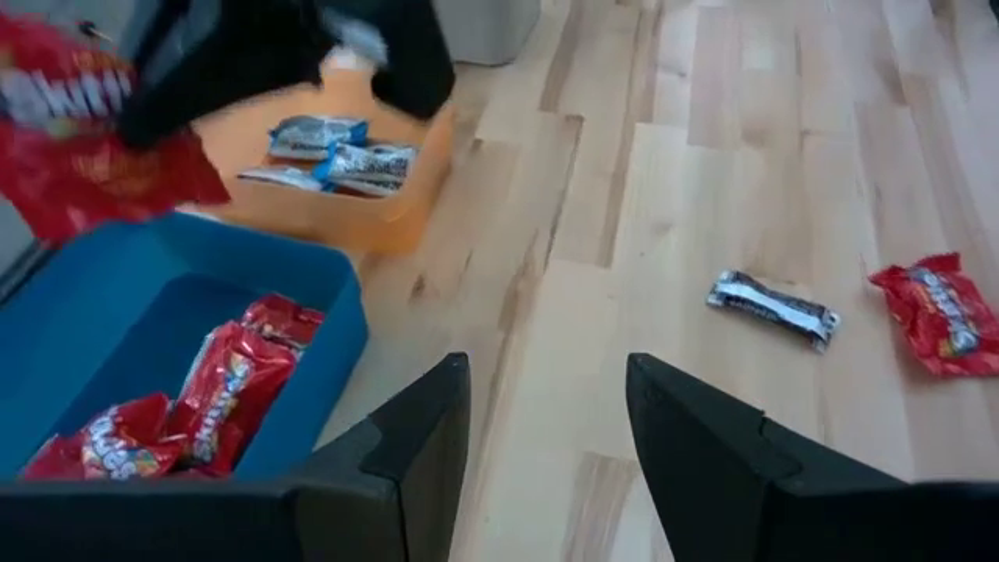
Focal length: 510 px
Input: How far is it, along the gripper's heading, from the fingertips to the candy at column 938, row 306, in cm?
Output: 18.3 centimeters
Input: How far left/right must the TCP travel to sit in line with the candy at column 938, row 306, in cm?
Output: right: 25.1 centimeters
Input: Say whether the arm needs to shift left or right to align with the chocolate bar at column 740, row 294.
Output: right
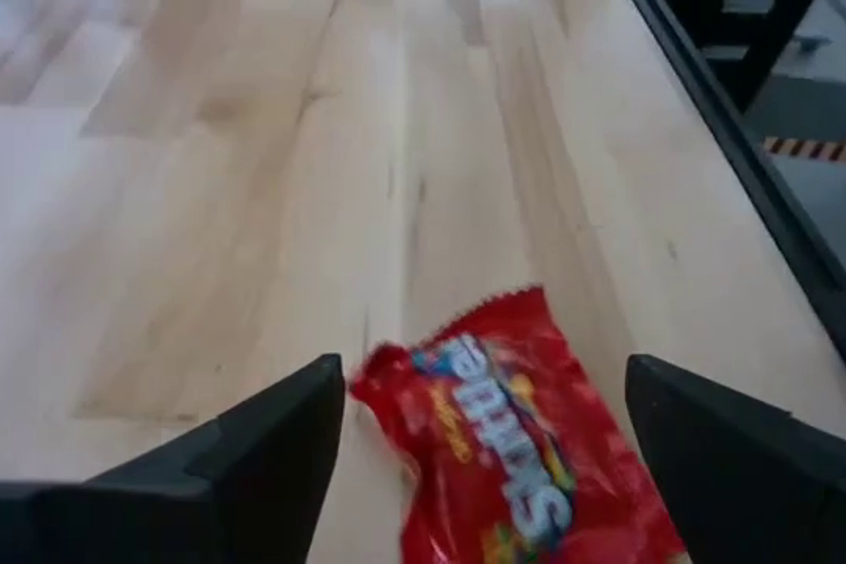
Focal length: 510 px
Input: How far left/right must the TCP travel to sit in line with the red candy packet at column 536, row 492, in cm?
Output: right: 1.2 centimeters
